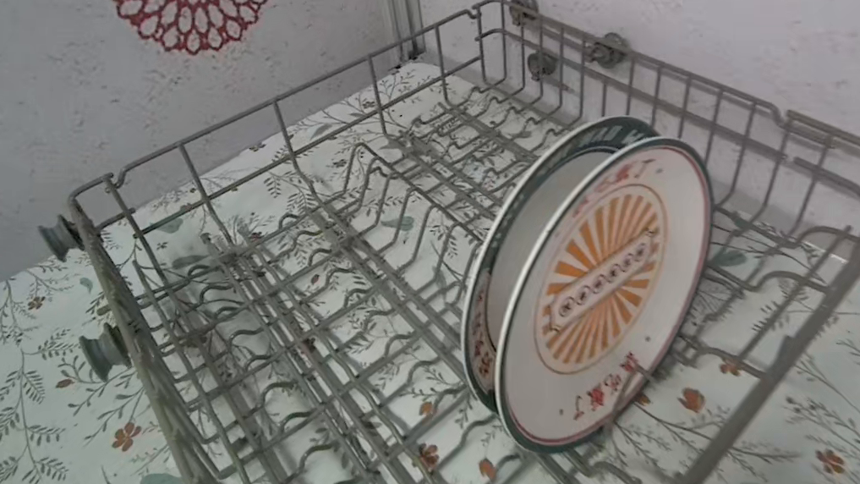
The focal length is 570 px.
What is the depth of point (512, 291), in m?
0.275
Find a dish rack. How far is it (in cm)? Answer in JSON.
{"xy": [283, 334], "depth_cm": 43.7}
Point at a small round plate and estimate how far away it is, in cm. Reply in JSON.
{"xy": [616, 264], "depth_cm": 32.6}
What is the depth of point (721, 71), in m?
0.505
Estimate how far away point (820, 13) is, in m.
0.427
